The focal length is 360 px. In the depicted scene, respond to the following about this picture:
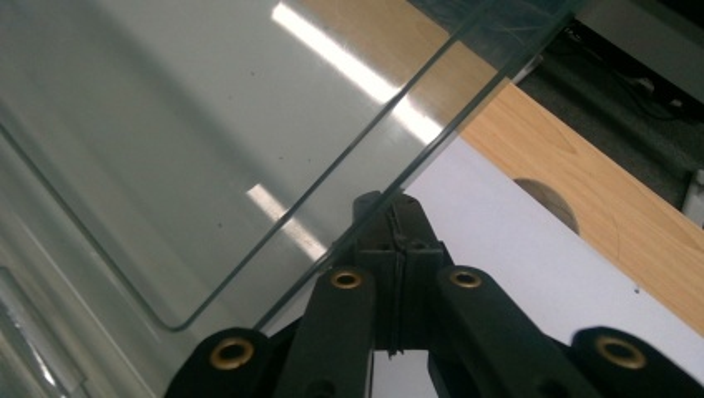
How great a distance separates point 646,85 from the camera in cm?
153.5

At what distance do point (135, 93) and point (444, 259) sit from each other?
0.141 meters

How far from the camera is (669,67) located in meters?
1.140

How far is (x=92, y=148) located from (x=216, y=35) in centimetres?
8.2

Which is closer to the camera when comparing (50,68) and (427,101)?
(50,68)

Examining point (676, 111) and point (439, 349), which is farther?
point (676, 111)

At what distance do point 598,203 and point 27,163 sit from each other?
274 mm

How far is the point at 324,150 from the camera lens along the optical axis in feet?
0.522

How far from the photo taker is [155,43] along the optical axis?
0.164 m

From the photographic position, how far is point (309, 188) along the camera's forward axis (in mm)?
148

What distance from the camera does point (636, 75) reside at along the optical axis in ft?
5.001

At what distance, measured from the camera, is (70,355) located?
0.102 meters

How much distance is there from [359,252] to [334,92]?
0.117m

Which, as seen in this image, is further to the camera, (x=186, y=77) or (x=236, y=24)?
(x=236, y=24)

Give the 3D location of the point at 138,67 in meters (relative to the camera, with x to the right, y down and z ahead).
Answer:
(-0.092, -0.057, 0.155)

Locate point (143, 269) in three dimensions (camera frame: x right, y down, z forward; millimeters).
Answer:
(-68, 23, 117)

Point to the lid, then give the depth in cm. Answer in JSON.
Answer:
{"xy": [208, 150], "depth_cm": 14.4}

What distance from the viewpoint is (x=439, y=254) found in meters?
0.079
